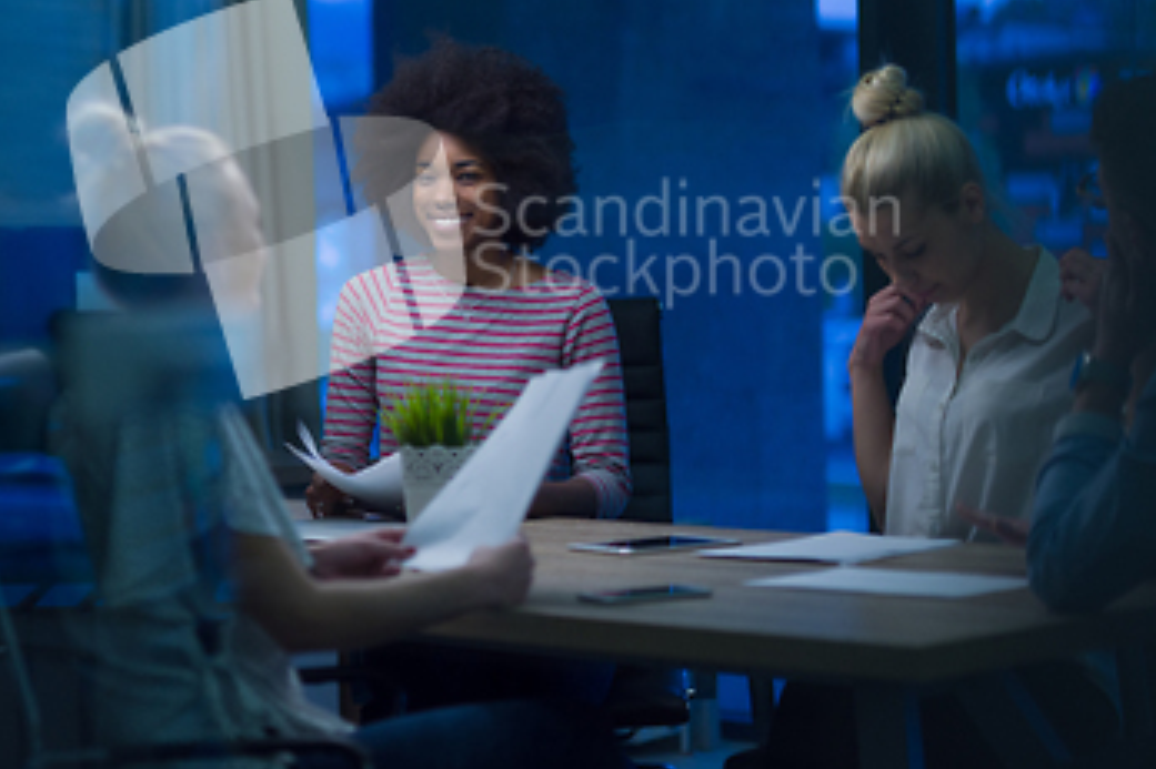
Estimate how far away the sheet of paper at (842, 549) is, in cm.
224.0
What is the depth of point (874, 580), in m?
1.96
